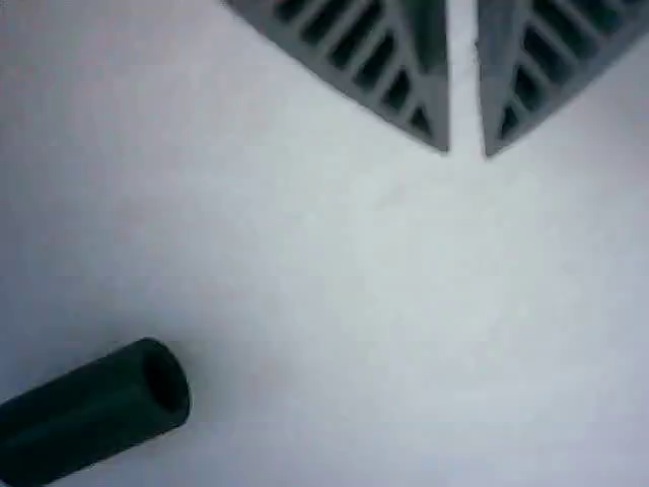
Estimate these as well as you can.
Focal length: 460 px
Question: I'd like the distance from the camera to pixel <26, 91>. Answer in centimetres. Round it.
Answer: Pixel <26, 91> sits about 23 cm away.

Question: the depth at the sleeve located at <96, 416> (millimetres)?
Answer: It's roughly 143 mm from the lens.

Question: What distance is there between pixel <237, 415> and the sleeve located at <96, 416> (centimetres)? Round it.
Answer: Roughly 5 cm.

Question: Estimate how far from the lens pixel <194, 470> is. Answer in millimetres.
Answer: It's 164 mm away.

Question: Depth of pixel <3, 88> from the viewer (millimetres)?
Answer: About 230 mm from the camera.

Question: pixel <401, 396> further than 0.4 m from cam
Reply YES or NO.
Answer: NO

